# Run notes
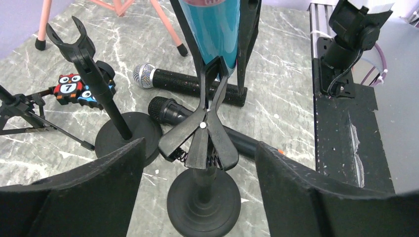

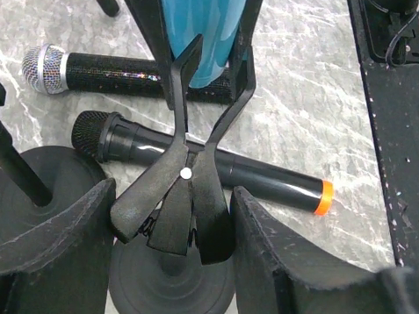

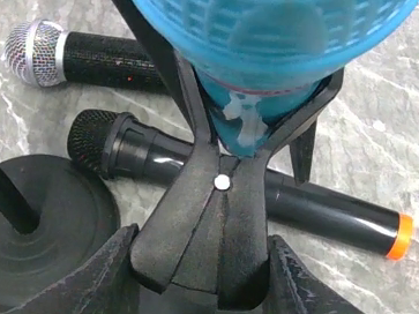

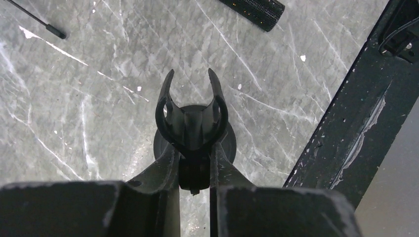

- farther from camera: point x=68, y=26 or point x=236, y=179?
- point x=68, y=26
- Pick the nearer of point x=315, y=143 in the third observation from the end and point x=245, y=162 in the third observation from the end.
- point x=245, y=162 in the third observation from the end
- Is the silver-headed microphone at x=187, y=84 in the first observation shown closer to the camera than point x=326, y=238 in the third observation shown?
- nope
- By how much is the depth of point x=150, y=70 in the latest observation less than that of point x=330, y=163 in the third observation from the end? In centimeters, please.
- 9.4 cm
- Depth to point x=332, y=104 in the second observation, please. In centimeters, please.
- about 42.7 cm
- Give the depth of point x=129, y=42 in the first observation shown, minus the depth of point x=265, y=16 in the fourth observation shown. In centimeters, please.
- 25.9 cm
